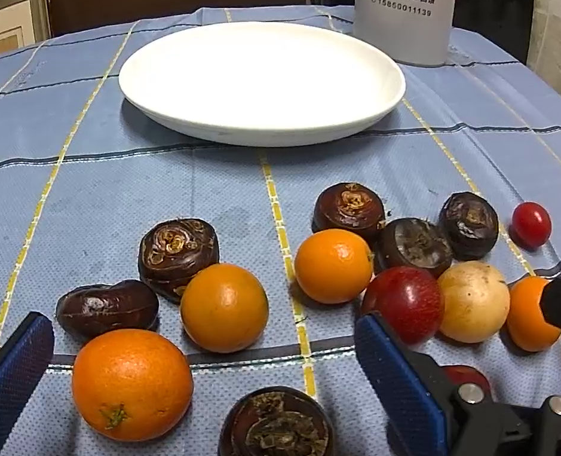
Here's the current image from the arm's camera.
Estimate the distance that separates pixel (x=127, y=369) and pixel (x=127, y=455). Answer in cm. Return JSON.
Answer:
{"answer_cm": 4.9}
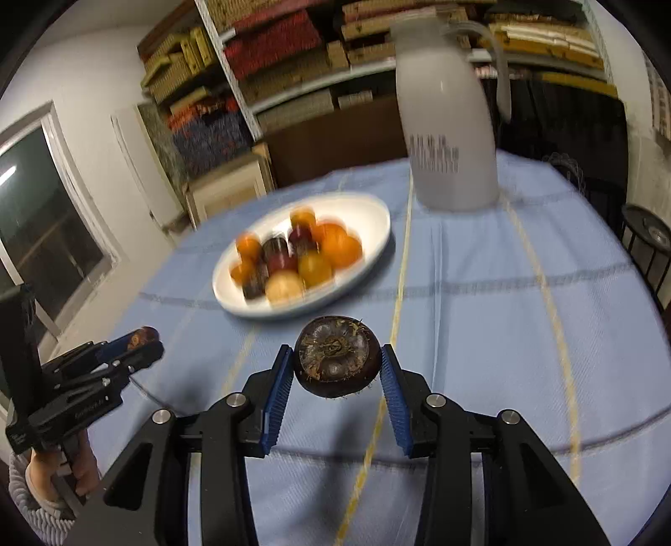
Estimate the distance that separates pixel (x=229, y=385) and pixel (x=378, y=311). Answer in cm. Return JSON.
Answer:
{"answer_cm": 17.0}
